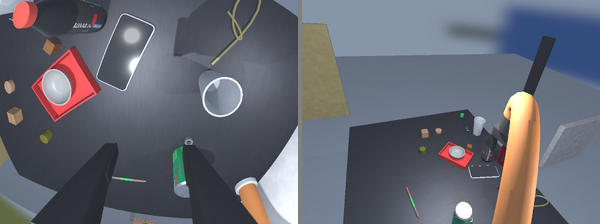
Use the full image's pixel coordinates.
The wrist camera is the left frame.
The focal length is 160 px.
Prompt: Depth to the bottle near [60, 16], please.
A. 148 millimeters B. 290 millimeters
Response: A

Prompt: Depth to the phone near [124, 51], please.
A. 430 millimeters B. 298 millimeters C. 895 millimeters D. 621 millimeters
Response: B

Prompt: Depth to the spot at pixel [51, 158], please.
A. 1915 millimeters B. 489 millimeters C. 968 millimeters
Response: B

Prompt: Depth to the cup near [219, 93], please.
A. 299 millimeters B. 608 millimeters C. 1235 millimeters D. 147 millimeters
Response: A

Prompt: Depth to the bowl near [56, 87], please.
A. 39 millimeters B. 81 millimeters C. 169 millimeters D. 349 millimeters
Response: D

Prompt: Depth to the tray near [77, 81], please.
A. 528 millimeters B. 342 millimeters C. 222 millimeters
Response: B

